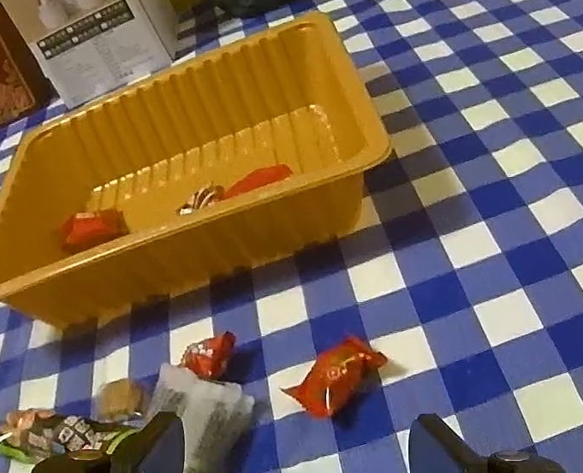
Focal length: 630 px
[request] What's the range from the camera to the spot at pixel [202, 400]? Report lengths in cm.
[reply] 28.9 cm
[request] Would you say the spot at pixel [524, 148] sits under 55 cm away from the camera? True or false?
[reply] True
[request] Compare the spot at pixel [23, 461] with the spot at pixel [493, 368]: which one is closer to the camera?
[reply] The spot at pixel [493, 368]
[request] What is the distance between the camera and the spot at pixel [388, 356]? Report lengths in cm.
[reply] 30.4 cm
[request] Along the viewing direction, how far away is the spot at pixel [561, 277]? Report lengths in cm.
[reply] 30.2 cm
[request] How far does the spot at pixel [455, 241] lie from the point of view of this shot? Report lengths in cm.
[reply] 34.4 cm
